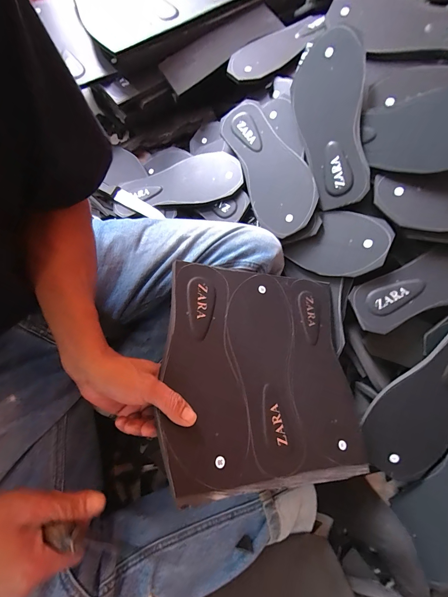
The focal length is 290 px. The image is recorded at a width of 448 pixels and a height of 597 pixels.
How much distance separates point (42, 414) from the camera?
0.348 metres

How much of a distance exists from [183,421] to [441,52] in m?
0.595

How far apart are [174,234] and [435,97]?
1.281 ft

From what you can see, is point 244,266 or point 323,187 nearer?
point 244,266

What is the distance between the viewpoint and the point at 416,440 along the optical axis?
1.362ft

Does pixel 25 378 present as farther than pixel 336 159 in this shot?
No

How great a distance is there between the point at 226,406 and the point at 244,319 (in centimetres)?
11.2

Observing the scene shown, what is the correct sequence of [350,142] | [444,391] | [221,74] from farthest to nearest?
[221,74]
[350,142]
[444,391]

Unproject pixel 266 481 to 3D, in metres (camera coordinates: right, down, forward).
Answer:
(0.044, 0.197, 0.300)

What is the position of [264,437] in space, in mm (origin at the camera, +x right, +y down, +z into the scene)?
(44, 159, 320)

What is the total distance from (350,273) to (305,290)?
7.5 centimetres

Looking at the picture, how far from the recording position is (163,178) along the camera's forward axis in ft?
1.807

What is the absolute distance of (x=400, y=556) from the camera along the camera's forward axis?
357mm

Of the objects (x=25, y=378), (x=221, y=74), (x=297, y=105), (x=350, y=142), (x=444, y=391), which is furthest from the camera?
(x=221, y=74)

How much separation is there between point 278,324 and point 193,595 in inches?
13.68

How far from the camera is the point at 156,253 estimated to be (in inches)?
16.34

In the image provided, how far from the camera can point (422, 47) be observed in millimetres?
441

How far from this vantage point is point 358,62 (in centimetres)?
41.9

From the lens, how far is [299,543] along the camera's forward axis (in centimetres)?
38.9

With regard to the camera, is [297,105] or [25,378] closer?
[25,378]

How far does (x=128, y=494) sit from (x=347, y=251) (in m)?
0.502

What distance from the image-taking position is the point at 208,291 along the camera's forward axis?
1.182 ft

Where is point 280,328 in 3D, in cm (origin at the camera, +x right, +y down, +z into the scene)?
(7.4, 4.2, 39.2)
